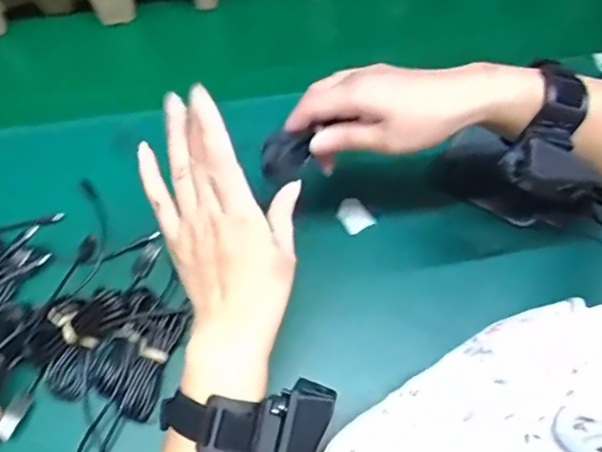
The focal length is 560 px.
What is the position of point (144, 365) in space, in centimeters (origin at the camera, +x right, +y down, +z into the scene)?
(-12.5, 11.1, 44.3)

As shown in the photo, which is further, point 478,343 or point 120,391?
point 120,391

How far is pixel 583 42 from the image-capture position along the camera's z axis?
685 mm

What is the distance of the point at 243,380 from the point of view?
13.16 inches

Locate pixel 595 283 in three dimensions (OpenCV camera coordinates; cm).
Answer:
(25.6, 5.0, 48.8)

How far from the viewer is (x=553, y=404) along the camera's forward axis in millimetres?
261

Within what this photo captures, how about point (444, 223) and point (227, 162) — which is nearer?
point (227, 162)

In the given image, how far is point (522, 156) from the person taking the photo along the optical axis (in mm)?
359

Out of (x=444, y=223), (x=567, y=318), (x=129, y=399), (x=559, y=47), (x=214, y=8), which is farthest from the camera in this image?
(x=559, y=47)

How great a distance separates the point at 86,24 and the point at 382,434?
550mm

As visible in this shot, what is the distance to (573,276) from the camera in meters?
0.493

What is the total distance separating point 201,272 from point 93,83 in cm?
42.7

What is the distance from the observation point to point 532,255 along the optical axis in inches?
19.83

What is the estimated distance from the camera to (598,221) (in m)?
0.502

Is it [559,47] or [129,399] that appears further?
[559,47]

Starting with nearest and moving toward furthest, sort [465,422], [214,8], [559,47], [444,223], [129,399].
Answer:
[465,422] < [129,399] < [444,223] < [214,8] < [559,47]

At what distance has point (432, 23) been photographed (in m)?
0.678

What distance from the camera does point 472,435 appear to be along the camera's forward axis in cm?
26.6

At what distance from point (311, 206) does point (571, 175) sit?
8.86 inches

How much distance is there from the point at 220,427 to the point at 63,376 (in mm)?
177

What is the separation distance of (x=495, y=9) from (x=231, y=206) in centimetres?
49.5

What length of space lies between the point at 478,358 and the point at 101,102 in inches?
21.94

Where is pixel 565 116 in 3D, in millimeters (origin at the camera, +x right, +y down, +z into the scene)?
(178, -74, 376)
